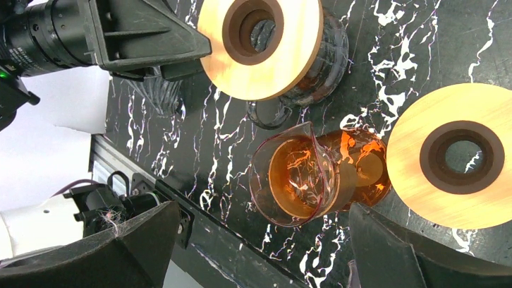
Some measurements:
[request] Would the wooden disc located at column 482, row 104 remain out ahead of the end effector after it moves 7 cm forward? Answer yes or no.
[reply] yes
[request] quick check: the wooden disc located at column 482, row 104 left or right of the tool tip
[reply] right
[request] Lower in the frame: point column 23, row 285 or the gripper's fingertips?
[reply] point column 23, row 285
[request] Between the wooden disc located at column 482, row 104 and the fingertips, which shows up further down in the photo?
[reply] the fingertips
